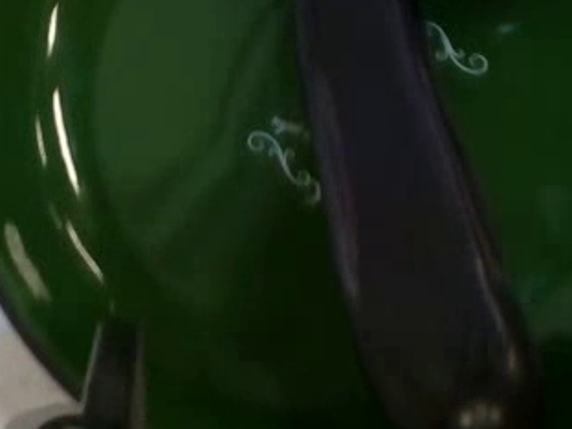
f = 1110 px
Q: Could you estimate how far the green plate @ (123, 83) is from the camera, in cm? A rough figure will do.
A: roughly 33 cm
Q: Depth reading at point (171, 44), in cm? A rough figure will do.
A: roughly 33 cm
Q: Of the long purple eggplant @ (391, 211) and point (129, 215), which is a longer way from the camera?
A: point (129, 215)
